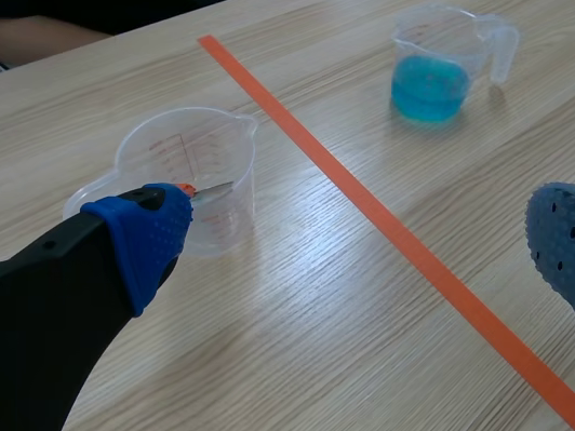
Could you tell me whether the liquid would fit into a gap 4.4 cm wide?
Nope.
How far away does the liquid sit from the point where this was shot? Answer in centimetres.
It's about 39.9 cm away.
